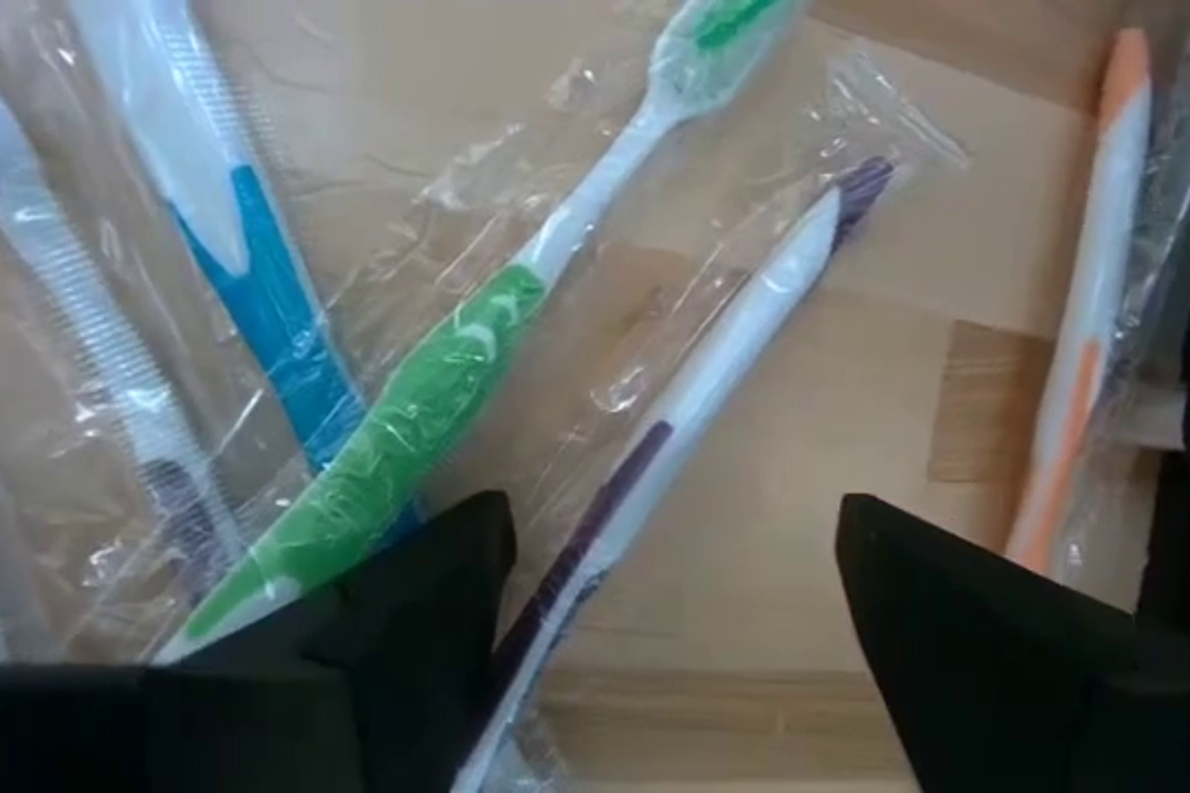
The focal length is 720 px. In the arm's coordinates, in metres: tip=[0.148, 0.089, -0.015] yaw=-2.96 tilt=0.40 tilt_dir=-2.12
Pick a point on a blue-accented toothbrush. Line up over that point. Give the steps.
Blue-accented toothbrush: pixel (150, 53)
Spot straight below the gripper: (667, 517)
Gap right in the image ~ -0.069 m
Gap up in the image ~ 0.062 m
Image right, in the arm's axes = (cos(yaw), sin(yaw)) = (cos(-2.96), sin(-2.96)) = (-0.984, -0.181)
Image up, in the arm's axes = (-sin(yaw), cos(yaw)) = (0.181, -0.984)
Move = gap right * image right + gap up * image up = -0.069 * (-0.984, -0.181) + 0.062 * (0.181, -0.984) = (0.079, -0.049) m
Target = tip + move = (0.148, 0.089) + (0.079, -0.049) = (0.227, 0.040) m
Distance to move = sqrt(0.079**2 + (-0.049)**2) = 0.093 m
Lined up to begin with (within 0.02 m)? 0.093 >= 0.02, so no
